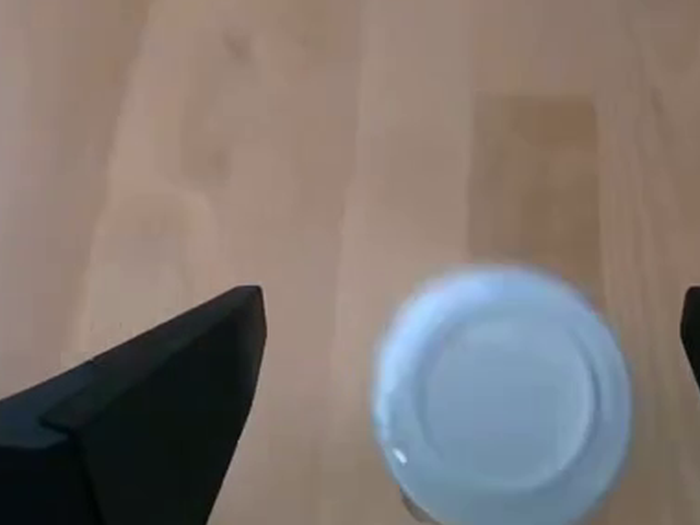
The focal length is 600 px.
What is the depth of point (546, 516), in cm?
9.4
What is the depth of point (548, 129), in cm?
23.2
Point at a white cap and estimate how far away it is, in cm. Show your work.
Location: (501, 387)
Opposite edges: (373, 403), (629, 403)
Apparent span = 629 − 373 = 256 px
True span ≈ 4.2 cm
Distance = focal length × true span ÷ apparent span = 600 × 4.2 ÷ 256 = 9.8 cm
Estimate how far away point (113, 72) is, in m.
0.25
